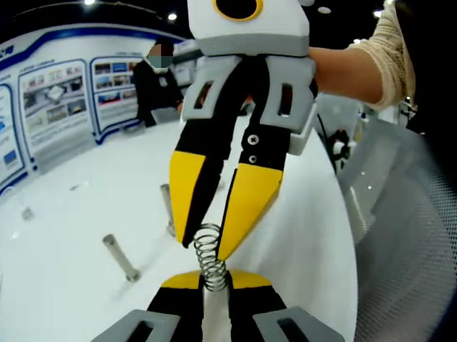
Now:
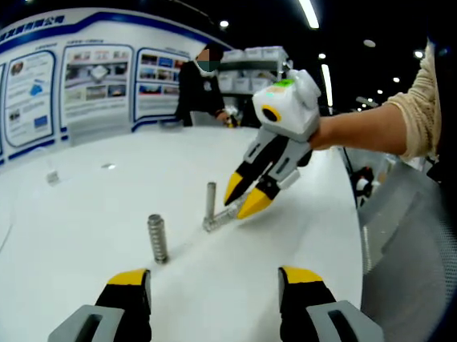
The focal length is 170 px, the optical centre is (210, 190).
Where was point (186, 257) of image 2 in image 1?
[154, 268]
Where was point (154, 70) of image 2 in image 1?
[109, 77]
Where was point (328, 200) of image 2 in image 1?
[302, 172]
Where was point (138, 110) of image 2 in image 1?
[101, 121]
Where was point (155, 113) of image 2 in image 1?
[119, 120]
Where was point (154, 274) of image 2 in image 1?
[127, 292]
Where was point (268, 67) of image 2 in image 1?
hidden
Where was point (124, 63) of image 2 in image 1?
[79, 78]
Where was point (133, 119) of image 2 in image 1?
[98, 132]
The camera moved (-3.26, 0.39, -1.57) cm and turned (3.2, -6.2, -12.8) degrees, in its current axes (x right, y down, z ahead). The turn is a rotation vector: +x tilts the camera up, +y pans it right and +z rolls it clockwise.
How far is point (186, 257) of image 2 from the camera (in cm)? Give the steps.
Same point in image 1: (154, 268)
Lens distortion: too large to triangulate
Depth ≈ 17.7 cm
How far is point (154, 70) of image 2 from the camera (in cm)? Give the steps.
Same point in image 1: (109, 77)
Lens distortion: too large to triangulate
Depth ≈ 180.9 cm
